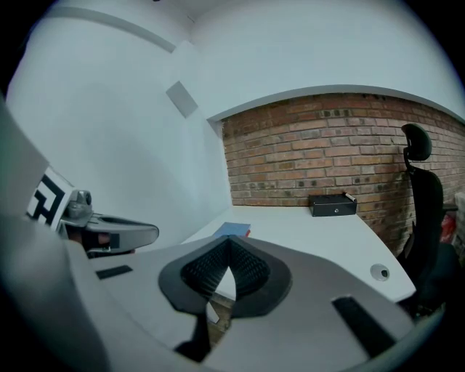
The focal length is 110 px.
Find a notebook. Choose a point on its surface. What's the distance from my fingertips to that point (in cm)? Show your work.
Where the fingertips would meet: at (224, 234), depth ≈ 10.7 cm
Notebook: at (233, 230), depth ≈ 48.9 cm
Ahead = object depth - fingertip depth = 48.9 - 10.7 = 38.2 cm
Right of the fingertips ≈ 1.8 cm
Down from the fingertips ≈ 17.3 cm
Total distance = √(ahead² + right² + down²) = √(38.2² + 1.8² + 17.3²) = 42.0 cm
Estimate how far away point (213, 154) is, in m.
0.751
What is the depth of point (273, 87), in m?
0.463
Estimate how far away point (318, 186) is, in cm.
56.9
